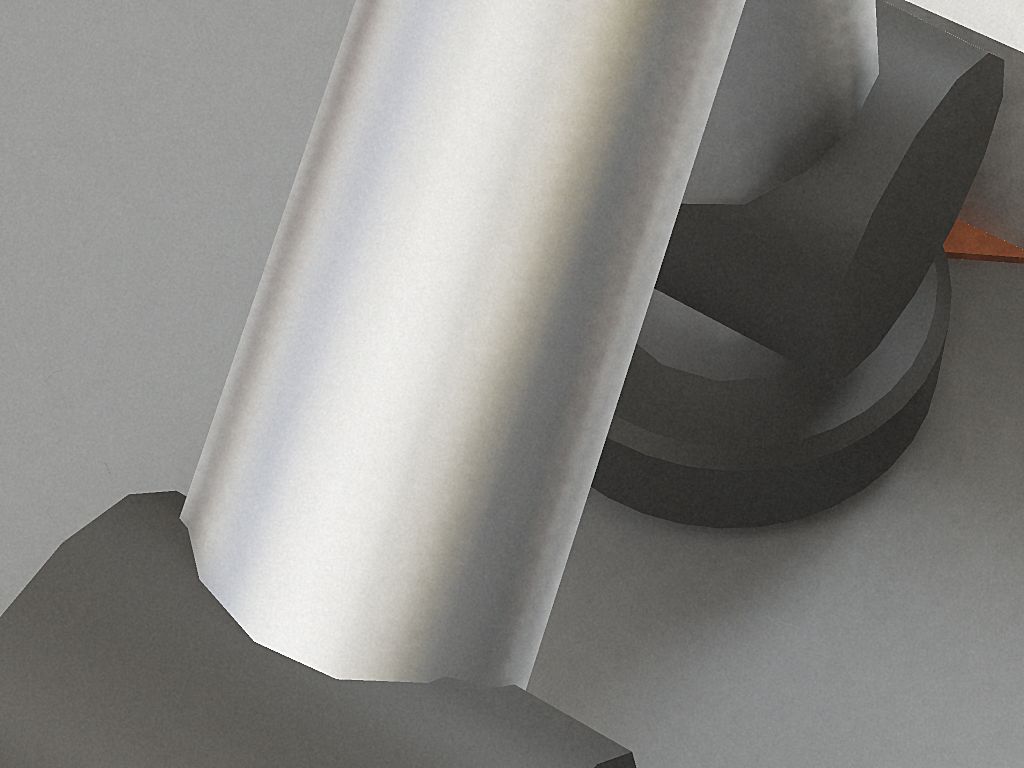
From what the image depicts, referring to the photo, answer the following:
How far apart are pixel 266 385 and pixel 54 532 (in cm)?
30.4

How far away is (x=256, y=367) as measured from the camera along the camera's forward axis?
0.57 meters

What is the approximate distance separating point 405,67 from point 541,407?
61 mm

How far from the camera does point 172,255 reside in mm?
899

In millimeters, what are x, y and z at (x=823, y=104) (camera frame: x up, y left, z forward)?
(59, -66, 734)

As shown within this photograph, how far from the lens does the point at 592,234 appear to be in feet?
1.85

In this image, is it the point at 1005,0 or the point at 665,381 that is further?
the point at 1005,0

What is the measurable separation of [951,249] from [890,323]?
0.276ft

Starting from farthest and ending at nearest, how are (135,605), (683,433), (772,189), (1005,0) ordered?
1. (1005,0)
2. (683,433)
3. (772,189)
4. (135,605)

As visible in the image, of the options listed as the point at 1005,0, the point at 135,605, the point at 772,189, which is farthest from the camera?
the point at 1005,0

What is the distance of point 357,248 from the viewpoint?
1.838 feet

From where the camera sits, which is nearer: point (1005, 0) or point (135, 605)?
point (135, 605)

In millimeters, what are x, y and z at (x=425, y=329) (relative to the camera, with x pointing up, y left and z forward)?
(9, 14, 554)

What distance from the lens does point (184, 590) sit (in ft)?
1.81

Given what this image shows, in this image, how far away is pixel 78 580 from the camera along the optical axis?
1.804 feet

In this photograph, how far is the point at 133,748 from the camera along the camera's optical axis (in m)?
0.54

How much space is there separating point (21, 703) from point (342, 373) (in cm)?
7.3

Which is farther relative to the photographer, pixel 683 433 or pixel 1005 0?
pixel 1005 0

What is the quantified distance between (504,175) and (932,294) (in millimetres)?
309

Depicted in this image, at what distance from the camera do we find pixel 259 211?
907mm

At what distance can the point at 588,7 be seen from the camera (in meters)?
0.56

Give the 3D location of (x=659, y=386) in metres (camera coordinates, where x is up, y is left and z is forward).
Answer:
(-0.001, -0.036, 0.833)
